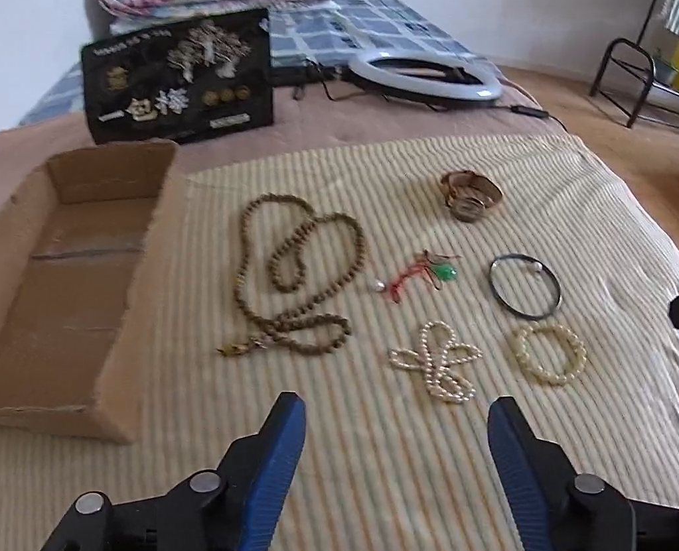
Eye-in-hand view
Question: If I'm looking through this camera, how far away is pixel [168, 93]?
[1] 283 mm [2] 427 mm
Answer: 2

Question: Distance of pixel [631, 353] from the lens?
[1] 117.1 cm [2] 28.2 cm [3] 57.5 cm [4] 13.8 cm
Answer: 2

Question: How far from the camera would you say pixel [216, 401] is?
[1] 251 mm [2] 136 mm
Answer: 1

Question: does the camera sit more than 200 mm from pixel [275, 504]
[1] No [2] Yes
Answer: 1

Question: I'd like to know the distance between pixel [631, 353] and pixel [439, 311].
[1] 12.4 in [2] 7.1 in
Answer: 2

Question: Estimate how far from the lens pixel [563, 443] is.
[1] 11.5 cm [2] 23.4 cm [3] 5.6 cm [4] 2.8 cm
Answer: 2

